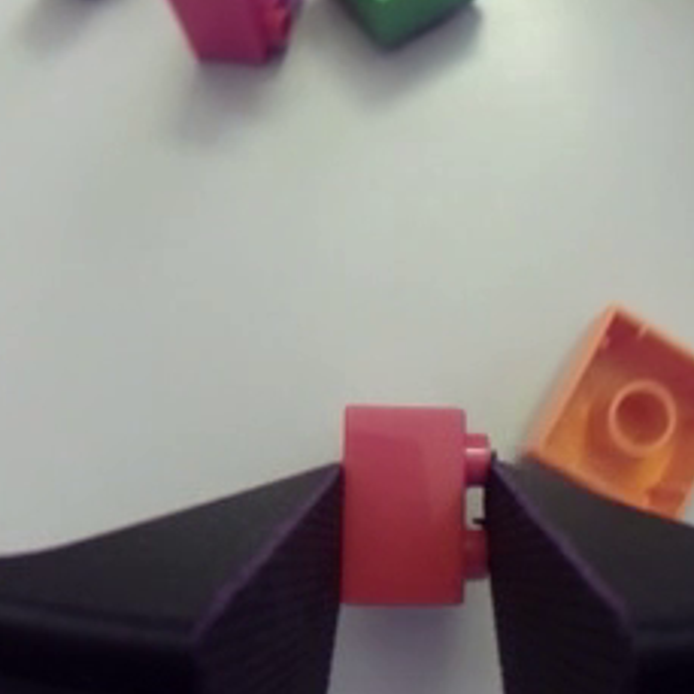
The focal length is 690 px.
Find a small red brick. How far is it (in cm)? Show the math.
Pixel: (404, 486)
Edges: (410, 604), (417, 407)
Span in the image = sqrt((417 - 410)^2 + (604 - 407)^2) = 197 px
Real span ≈ 3.6 cm
Distance = focal length * real span / span in the image = 690 * 3.6 / 197 = 12.6 cm
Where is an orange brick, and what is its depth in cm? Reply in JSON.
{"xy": [631, 413], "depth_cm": 12.4}
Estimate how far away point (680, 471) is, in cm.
11.8
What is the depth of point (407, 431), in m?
0.12
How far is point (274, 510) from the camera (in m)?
0.09
